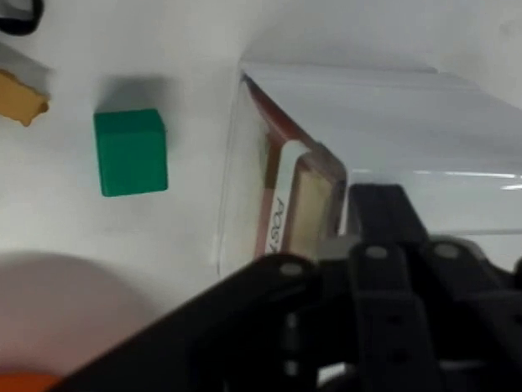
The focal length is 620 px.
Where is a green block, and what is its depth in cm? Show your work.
Location: (128, 130)
Edge pixels: (128, 111), (135, 193)
Span in pixels = sqrt((135 - 128)^2 + (193 - 111)^2) = 82 px
Physical span ≈ 3.8 cm
Distance = focal length * physical span / span in pixels = 620 * 3.8 / 82 = 28.7 cm
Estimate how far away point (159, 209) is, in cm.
31.5
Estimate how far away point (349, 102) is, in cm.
24.6
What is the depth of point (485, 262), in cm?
12.5
